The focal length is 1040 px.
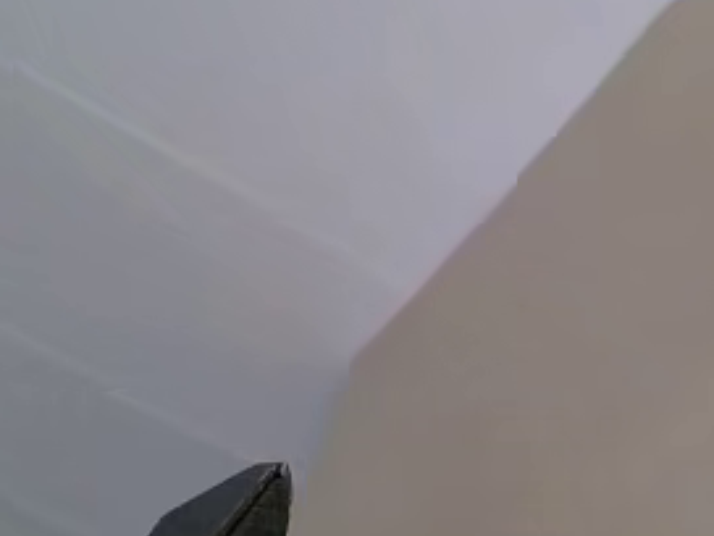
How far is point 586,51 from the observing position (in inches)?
26.25

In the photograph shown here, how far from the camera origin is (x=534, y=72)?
2.250 ft

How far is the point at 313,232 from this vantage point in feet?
2.64

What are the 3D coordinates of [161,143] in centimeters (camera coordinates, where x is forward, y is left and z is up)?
(77.9, 13.7, 8.8)

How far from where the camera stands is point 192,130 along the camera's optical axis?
0.77 metres

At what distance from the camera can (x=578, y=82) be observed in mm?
684

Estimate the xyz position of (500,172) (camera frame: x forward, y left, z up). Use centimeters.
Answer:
(74.3, -10.3, 6.8)

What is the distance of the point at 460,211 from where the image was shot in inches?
30.27

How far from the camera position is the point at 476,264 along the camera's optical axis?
0.73 metres

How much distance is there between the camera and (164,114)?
0.76 metres

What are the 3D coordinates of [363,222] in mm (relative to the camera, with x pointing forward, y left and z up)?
(791, -7, 34)

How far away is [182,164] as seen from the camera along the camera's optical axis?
30.99 inches
